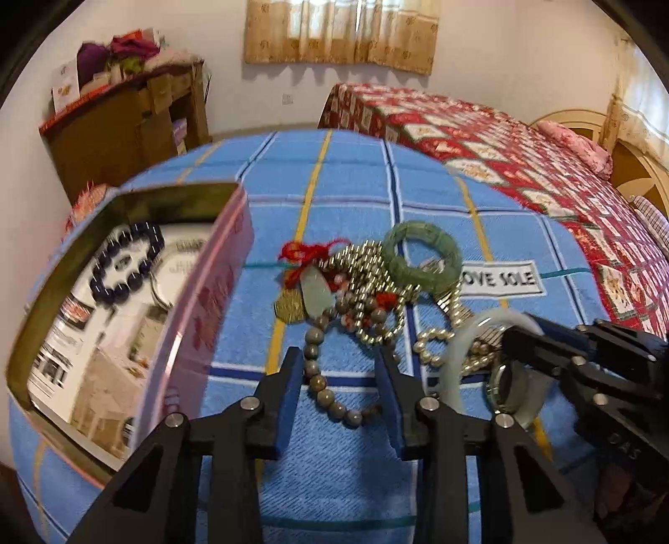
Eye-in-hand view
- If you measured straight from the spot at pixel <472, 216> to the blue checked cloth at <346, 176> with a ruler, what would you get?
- About 131 millimetres.
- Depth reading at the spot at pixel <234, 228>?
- About 150 millimetres.
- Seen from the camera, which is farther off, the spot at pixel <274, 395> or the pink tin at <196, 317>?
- The pink tin at <196, 317>.
